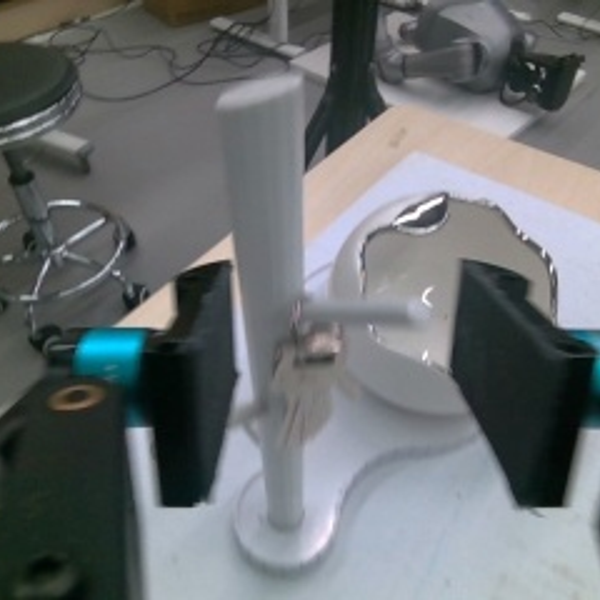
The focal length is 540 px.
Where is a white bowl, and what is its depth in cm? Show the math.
Location: (401, 251)
Endpoints: (355, 378), (506, 218)
Apparent size = √((506 − 355)² + (378 − 218)²) = 220 px
Physical size ≈ 13.7 cm
Distance = focal length × physical size / apparent size = 540 × 13.7 / 220 = 33.6 cm
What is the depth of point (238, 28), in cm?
215.3
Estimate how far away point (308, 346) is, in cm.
17.3
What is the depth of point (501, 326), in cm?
9.3
